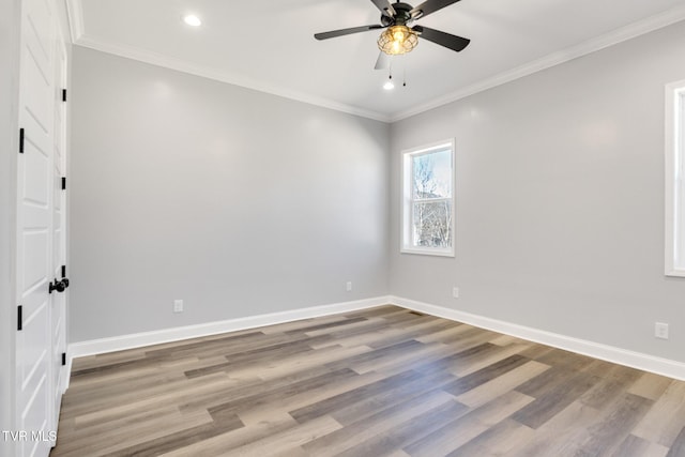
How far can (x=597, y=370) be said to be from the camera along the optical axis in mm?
2816

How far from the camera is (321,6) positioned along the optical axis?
8.67 feet

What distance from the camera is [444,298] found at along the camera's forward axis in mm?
4445

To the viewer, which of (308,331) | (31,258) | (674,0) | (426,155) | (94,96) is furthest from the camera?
(426,155)

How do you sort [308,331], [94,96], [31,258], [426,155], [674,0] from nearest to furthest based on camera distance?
1. [31,258]
2. [674,0]
3. [94,96]
4. [308,331]
5. [426,155]

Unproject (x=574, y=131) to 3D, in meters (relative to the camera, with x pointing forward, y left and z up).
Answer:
(3.26, -2.23, 0.94)

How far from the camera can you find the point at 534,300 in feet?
11.7

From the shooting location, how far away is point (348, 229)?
15.8 feet

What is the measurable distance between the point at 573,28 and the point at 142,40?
3.81 meters

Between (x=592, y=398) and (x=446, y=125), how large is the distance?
3.29 metres

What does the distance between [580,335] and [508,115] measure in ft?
7.81

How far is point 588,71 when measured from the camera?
316 cm

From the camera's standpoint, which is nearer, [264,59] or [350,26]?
[350,26]

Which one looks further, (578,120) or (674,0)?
(578,120)

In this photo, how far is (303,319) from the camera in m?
4.33

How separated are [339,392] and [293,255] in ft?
6.94

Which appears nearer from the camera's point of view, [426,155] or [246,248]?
[246,248]

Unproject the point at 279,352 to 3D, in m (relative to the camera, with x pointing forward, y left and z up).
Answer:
(3.22, 0.60, -1.18)

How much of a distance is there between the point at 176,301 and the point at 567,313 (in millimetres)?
3922

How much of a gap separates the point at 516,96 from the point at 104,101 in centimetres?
416

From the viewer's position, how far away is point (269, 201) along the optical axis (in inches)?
161

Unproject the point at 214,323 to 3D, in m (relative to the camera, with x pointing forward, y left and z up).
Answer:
(3.71, 1.40, -1.05)

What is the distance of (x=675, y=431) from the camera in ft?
6.53
